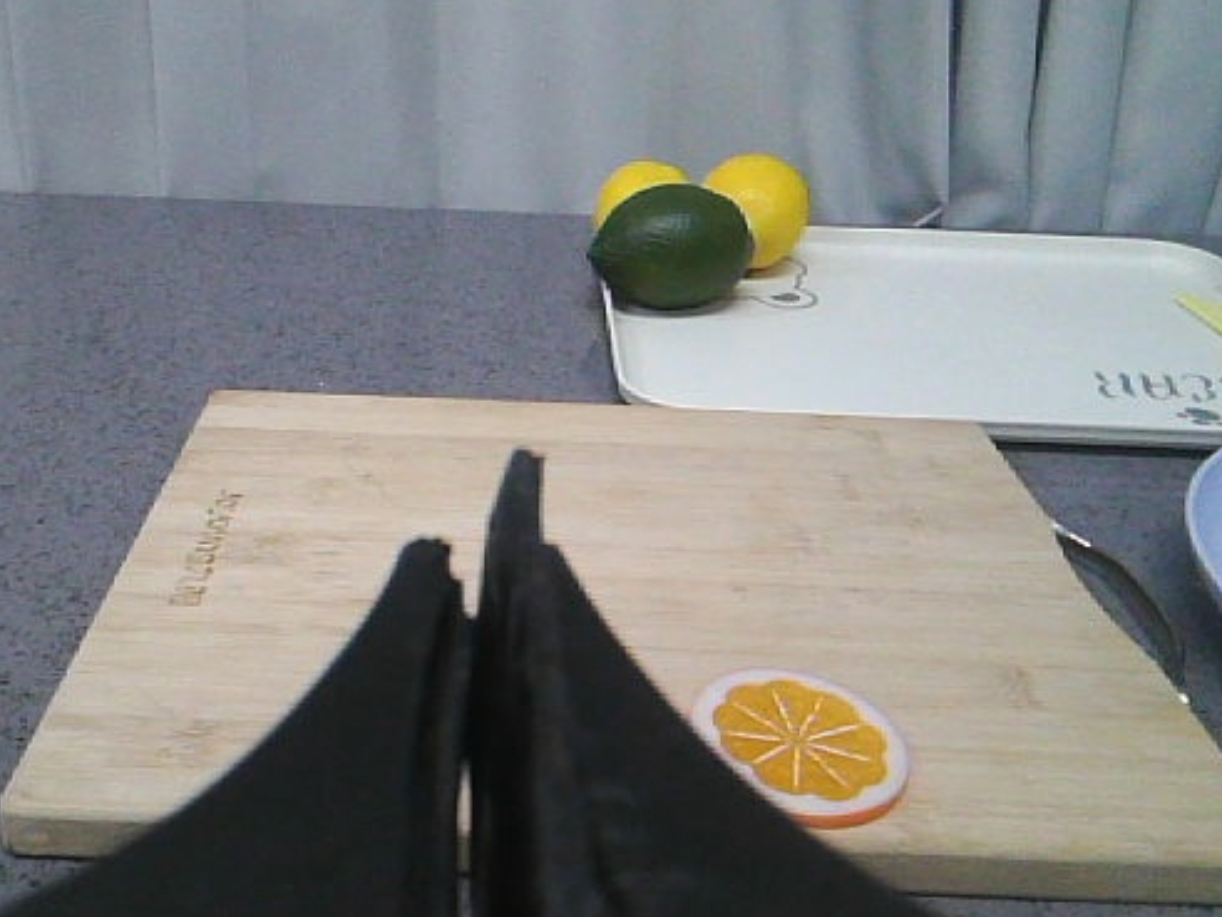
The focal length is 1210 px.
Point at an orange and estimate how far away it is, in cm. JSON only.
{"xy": [808, 741], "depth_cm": 33.7}
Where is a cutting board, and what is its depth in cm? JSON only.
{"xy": [870, 555], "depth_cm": 43.1}
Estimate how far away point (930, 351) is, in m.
0.638
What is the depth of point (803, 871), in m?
0.067
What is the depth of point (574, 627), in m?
0.099
